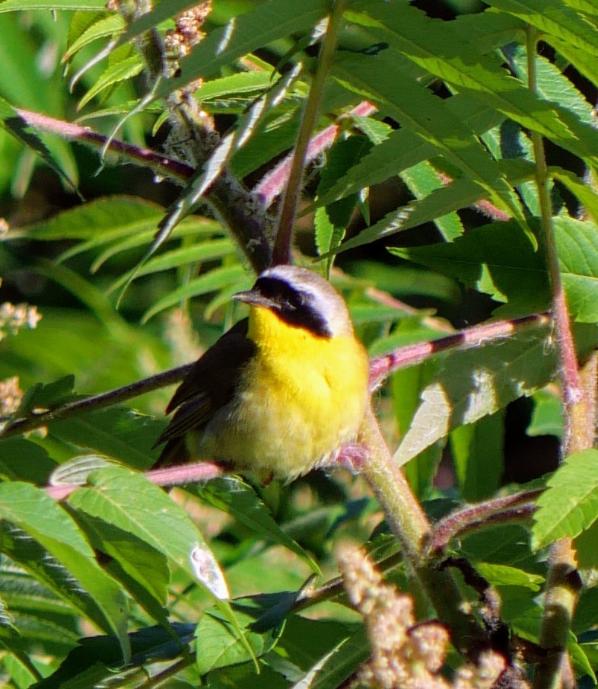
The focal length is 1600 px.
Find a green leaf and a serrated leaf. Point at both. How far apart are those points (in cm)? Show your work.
Green leaf: at (427, 123), depth: about 43.0 cm
Serrated leaf: at (218, 162), depth: about 43.6 cm
Gap in the image plane: about 5.7 cm
Depth gap = 43.6 - 43.0 = 0.6 cm
Total distance = sqrt(gap in the image plane^2 + depth gap^2) = sqrt(5.7^2 + 0.6^2) = 5.7 cm
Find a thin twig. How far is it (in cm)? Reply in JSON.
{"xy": [449, 342], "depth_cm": 47.8}
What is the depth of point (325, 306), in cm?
63.6
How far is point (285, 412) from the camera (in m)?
0.598
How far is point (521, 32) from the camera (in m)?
0.471
